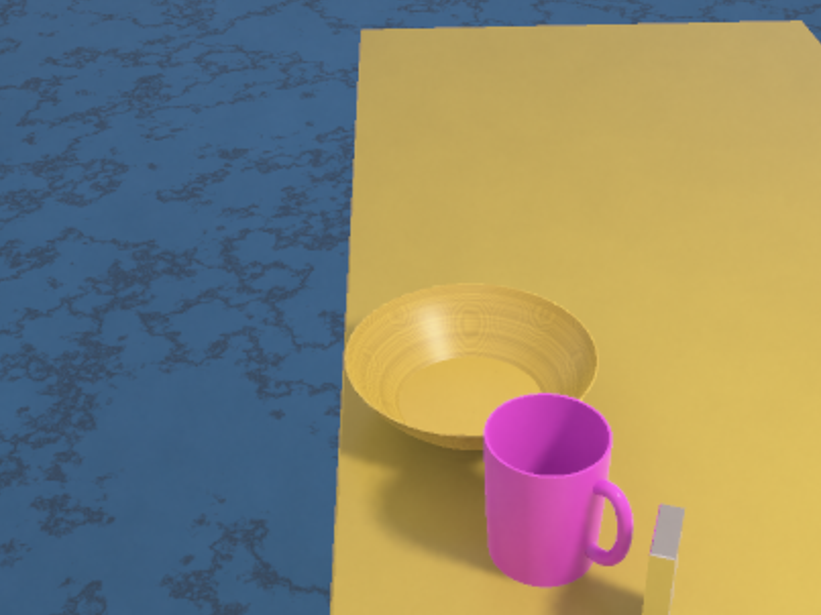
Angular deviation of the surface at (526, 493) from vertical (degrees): 1
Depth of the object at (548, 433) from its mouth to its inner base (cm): 10
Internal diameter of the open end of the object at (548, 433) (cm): 8
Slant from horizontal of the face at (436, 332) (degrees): 46
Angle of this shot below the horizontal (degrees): 35
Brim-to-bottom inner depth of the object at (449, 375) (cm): 5
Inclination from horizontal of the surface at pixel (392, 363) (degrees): 45
